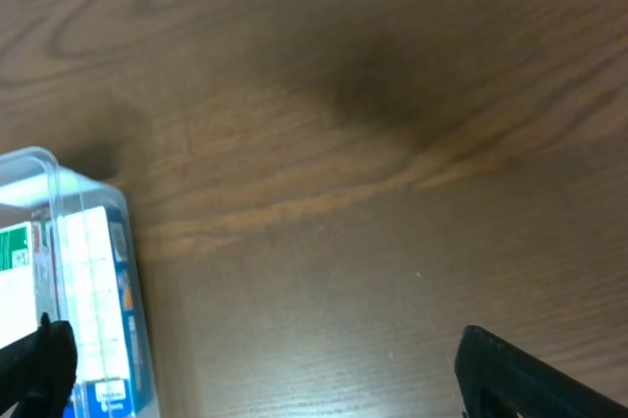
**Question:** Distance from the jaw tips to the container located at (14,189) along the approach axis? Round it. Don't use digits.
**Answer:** Twenty centimetres

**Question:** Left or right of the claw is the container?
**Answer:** Left

